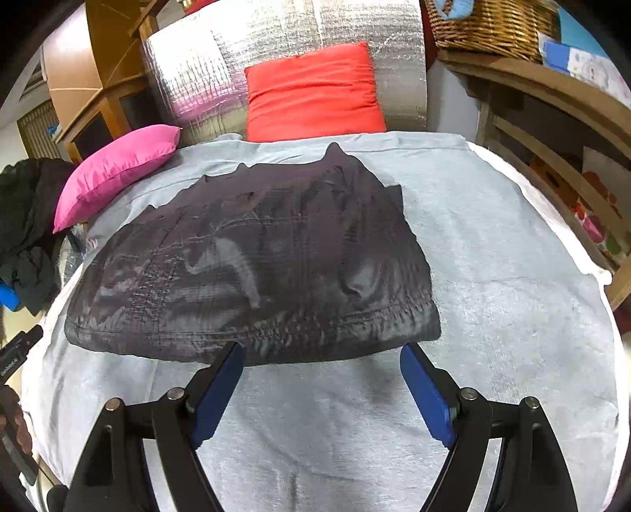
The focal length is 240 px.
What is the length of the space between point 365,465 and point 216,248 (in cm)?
22.4

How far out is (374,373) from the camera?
17.5 centimetres

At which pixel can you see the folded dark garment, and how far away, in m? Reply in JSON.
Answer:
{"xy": [252, 264], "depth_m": 0.206}

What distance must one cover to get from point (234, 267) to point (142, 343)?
0.379 ft

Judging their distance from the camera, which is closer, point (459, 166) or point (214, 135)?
point (459, 166)

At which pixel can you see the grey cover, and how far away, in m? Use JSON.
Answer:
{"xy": [492, 295], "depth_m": 0.202}

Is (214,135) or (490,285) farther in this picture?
(214,135)

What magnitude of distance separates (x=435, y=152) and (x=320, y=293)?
415mm

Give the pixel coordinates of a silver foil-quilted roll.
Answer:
(221, 75)

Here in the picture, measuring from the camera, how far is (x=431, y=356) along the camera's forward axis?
18.2 cm

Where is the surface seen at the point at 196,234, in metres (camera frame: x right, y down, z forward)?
(-0.136, -0.046, 0.245)

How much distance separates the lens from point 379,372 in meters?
0.17

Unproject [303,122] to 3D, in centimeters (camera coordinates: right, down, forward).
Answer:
(-4.2, -40.8, 55.9)

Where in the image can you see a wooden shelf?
(555,84)

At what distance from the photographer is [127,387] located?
0.18 m

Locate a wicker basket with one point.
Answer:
[489,28]

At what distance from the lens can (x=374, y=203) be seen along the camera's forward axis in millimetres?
224

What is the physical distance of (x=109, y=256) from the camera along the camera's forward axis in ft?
0.98

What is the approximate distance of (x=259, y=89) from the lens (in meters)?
0.58

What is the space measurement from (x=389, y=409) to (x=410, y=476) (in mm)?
58

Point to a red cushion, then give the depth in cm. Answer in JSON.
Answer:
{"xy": [311, 94], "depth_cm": 54.5}

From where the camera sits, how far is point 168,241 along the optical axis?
25.6 centimetres

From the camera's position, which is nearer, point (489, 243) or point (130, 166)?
point (489, 243)
